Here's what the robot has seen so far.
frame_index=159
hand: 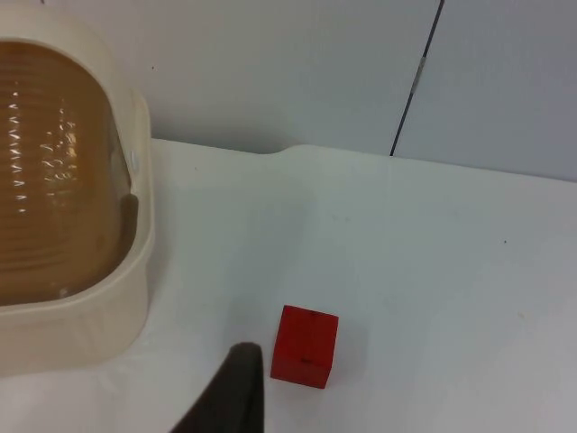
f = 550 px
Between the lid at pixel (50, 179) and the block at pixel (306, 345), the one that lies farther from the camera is the block.
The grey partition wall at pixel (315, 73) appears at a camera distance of 602 millimetres.
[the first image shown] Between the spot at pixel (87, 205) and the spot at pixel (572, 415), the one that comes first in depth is the spot at pixel (87, 205).
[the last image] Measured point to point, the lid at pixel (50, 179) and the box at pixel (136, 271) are 87 millimetres apart.
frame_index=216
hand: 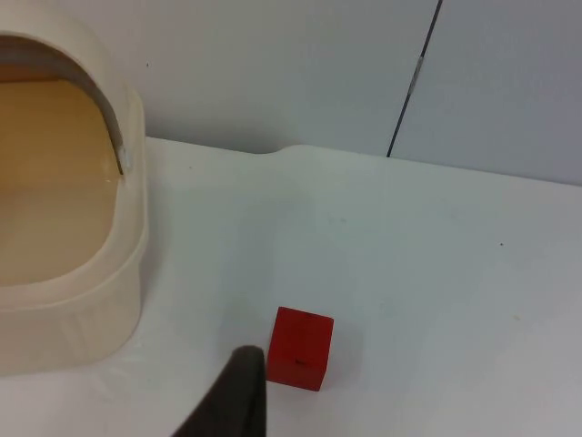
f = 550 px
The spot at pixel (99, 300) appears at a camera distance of 393 millimetres.
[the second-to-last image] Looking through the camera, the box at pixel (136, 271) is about 405 millimetres away.
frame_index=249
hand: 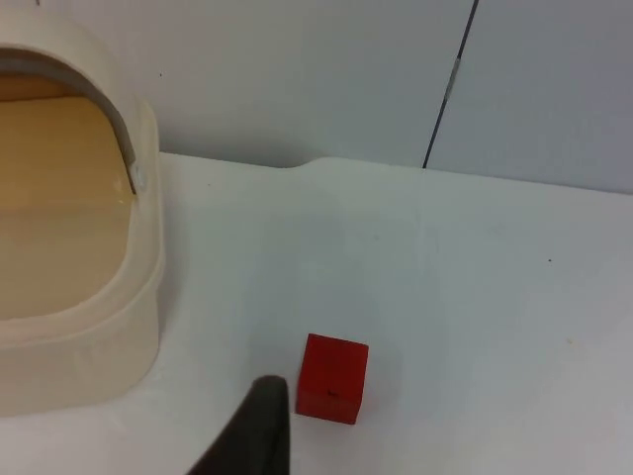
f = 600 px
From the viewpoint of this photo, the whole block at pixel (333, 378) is 464 millimetres away.
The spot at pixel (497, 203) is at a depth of 667 millimetres.
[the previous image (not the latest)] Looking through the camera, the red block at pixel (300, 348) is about 463 millimetres away.
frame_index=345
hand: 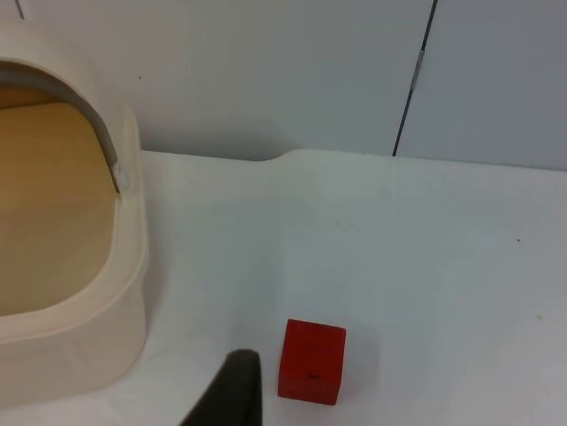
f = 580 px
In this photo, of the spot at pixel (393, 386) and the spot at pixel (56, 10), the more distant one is the spot at pixel (56, 10).
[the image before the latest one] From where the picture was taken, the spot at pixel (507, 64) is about 568 millimetres away.
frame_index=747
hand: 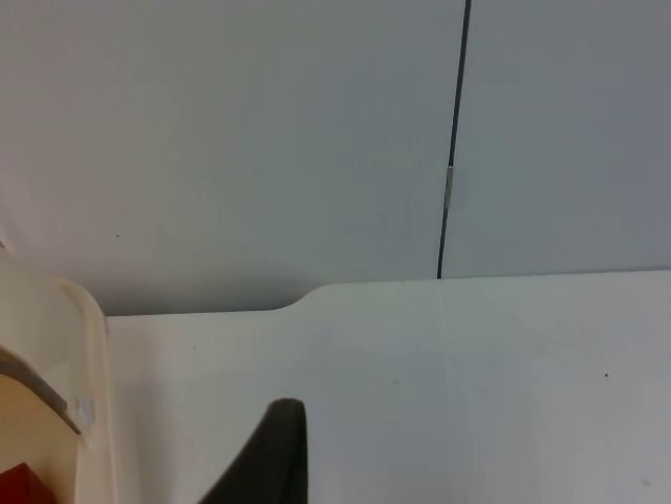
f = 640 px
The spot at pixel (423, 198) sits 535 millimetres from the camera.
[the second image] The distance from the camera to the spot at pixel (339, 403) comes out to 490 millimetres.
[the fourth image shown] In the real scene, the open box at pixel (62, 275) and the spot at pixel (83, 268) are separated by 20 millimetres, point to point.
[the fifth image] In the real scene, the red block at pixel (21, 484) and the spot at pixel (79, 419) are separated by 158 millimetres, point to point.
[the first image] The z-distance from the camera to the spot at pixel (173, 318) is 525 millimetres.
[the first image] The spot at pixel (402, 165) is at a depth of 684 millimetres.
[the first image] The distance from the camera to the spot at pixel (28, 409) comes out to 462 millimetres.
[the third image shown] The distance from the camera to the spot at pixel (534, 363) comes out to 545 millimetres.
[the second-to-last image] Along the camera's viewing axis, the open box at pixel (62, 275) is 553 millimetres out.
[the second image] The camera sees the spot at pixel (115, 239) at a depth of 404 millimetres.
